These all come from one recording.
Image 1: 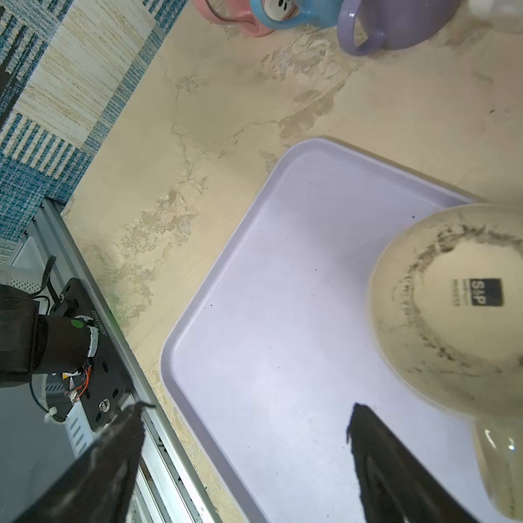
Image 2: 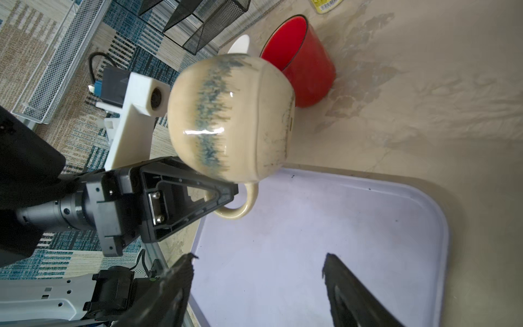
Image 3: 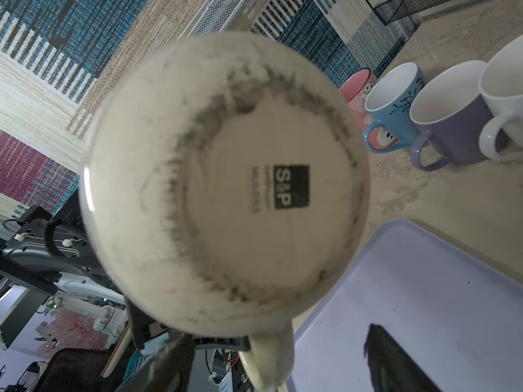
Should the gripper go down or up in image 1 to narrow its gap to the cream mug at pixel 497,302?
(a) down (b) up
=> b
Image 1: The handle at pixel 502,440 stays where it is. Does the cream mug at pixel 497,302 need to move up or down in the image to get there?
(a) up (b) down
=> b
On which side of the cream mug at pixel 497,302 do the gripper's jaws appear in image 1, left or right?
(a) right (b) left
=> b
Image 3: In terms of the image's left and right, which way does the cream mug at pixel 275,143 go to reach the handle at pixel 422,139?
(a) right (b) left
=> a
